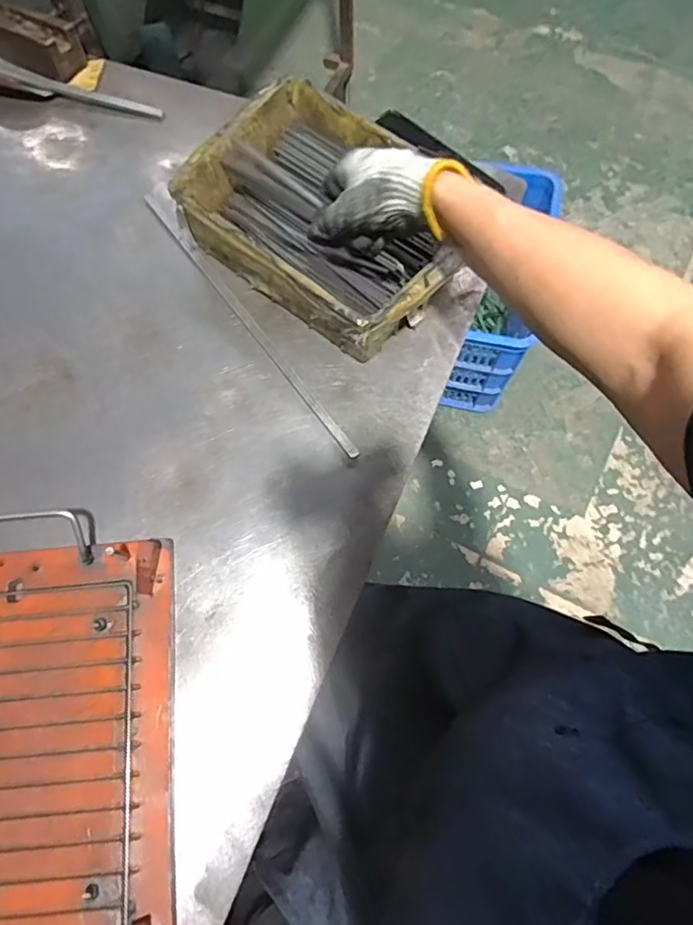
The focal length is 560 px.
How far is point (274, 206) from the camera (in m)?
0.486
